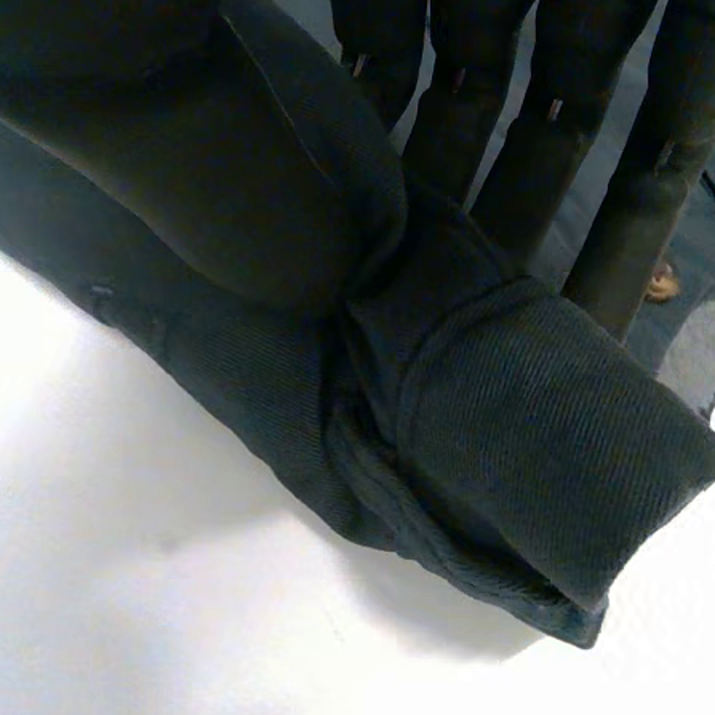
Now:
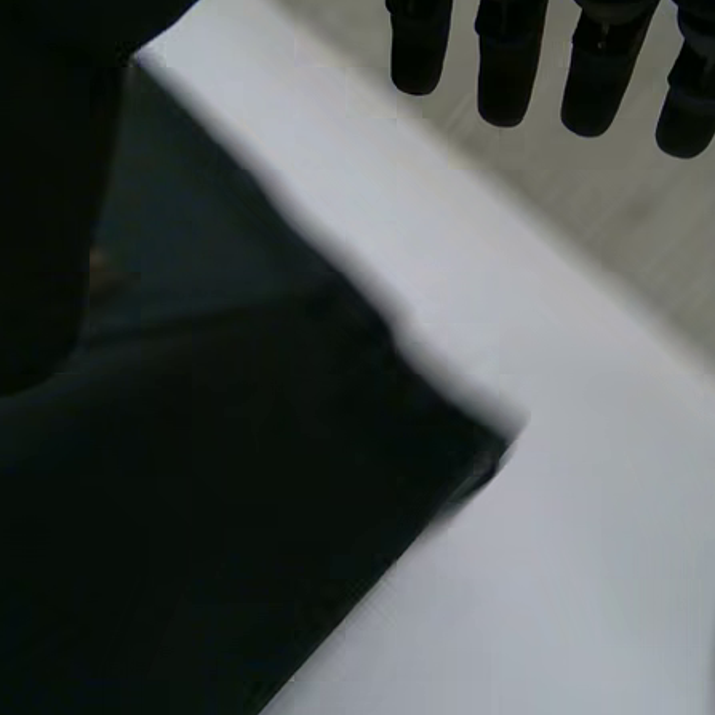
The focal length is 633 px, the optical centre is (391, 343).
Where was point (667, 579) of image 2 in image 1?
out of view
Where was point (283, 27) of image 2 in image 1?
out of view
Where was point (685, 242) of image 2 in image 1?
out of view
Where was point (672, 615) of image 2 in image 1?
out of view
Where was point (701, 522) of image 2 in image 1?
out of view
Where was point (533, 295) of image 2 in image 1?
out of view
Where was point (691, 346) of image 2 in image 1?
out of view
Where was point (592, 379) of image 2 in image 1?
out of view
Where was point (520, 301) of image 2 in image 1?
out of view
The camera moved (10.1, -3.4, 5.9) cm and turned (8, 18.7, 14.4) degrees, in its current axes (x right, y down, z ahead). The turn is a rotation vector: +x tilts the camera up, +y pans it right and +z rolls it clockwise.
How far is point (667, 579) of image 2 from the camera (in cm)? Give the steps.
In image 1: out of view, so can't triangulate
Depth ≈ 30.1 cm
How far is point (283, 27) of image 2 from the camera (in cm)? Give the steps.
In image 1: out of view, so can't triangulate
Depth ≈ 66.8 cm
